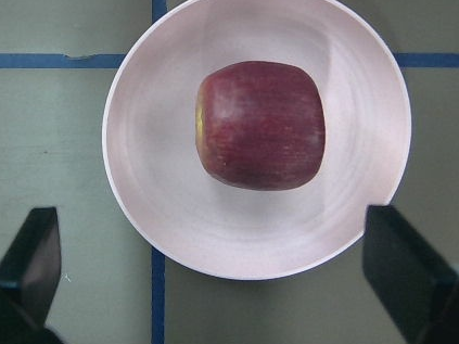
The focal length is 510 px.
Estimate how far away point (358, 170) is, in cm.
34.8
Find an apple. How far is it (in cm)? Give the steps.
Position in the image: (259, 113)
Endpoints: (195, 125), (324, 125)
Span in the image = 324 − 195 = 129 px
Real span ≈ 7.1 cm
Depth = focal length × real span / span in the image = 510 × 7.1 / 129 = 28.1 cm
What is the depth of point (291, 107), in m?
0.266
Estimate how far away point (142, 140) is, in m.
0.342
